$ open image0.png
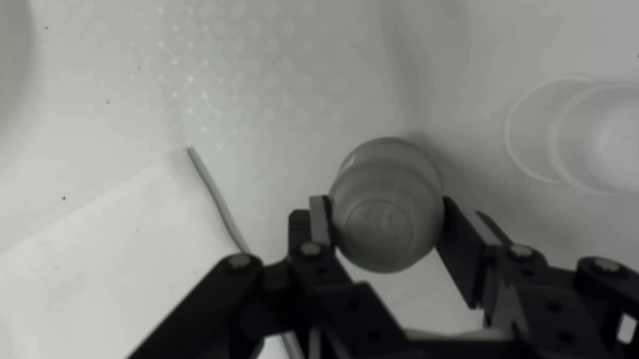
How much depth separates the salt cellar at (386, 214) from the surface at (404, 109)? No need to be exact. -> Estimated 0.06 meters.
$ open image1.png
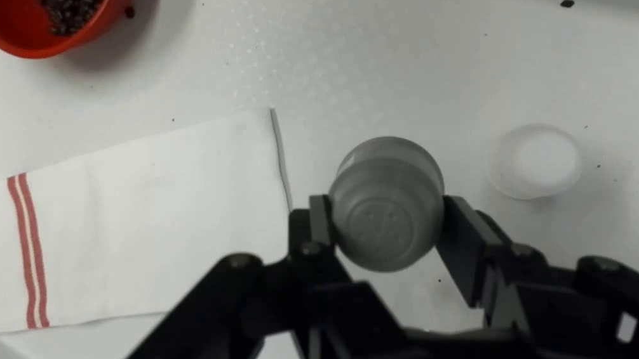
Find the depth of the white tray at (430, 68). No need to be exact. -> Roughly 0.31 meters.
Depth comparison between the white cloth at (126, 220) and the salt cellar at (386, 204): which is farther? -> The white cloth is farther.
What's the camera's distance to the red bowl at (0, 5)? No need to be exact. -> Looks like 0.39 meters.
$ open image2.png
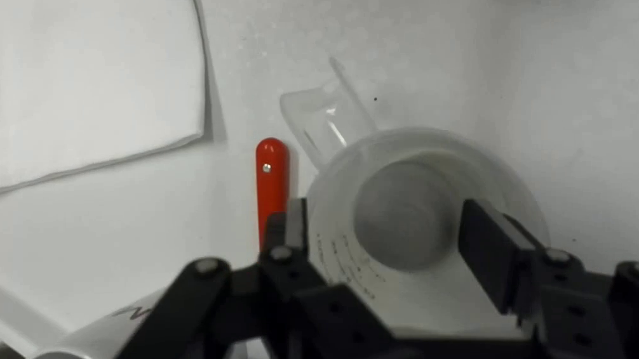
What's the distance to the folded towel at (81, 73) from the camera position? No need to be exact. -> Roughly 0.31 meters from the viewpoint.
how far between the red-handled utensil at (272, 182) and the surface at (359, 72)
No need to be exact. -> 0.08 meters
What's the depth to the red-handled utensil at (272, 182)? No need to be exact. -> That's 0.26 meters.
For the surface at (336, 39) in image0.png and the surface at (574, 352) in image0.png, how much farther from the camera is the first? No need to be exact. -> 0.13 meters farther.
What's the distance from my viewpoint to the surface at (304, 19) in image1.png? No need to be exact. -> 0.34 meters.
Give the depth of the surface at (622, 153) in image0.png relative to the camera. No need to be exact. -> Roughly 0.13 meters from the viewpoint.
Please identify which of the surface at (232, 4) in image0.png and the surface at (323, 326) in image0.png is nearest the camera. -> The surface at (323, 326) in image0.png.
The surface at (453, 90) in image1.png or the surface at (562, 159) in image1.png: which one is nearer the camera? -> The surface at (562, 159) in image1.png is closer to the camera.
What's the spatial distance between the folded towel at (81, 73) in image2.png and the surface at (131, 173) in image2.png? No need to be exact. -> I'd say 0.08 meters.
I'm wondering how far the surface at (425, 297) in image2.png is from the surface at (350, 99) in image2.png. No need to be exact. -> Best guess: 0.11 meters.
